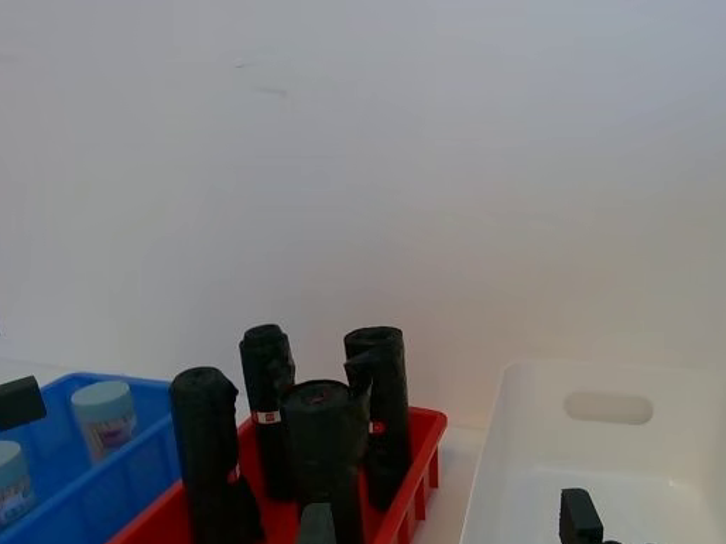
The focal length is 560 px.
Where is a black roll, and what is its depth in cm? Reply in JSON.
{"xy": [225, 516], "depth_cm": 39.7}
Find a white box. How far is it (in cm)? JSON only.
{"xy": [677, 465], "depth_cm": 51.1}
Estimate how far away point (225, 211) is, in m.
0.61
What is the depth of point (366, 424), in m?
0.37
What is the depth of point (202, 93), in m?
0.57
